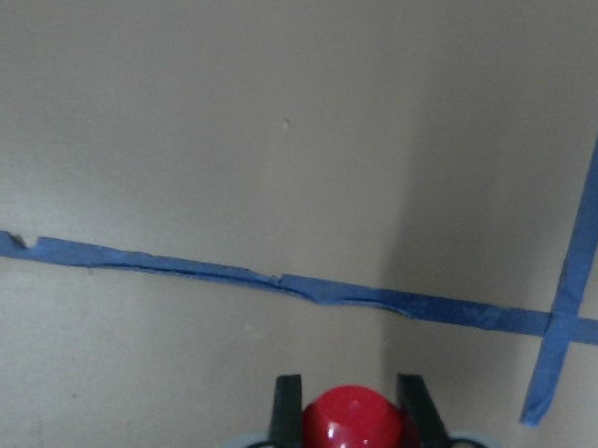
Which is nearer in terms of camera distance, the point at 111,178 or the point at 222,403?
the point at 111,178

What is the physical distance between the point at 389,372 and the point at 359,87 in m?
0.107

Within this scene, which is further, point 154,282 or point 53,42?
point 154,282

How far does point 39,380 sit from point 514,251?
187 millimetres

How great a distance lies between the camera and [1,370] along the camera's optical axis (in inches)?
8.31

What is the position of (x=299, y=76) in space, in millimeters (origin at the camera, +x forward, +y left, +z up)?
(181, 0, 50)

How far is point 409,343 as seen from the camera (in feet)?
0.666

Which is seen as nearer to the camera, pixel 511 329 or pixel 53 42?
pixel 53 42

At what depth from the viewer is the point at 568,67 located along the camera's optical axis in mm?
177

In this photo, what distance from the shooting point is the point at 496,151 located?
185mm

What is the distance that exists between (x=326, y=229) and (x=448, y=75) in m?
0.067

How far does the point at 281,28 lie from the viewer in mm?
177

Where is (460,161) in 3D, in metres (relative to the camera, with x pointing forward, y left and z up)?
(0.186, -0.056, 0.022)

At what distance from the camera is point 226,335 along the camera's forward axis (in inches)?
8.05

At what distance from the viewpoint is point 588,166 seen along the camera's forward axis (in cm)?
18.5

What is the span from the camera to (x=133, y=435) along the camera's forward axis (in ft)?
0.711

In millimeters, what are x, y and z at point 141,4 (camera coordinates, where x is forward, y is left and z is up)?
(176, 52, 72)

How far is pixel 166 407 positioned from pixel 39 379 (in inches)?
1.98

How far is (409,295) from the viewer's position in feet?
0.650

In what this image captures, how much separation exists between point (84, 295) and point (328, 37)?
128 mm

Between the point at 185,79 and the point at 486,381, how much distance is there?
158 mm
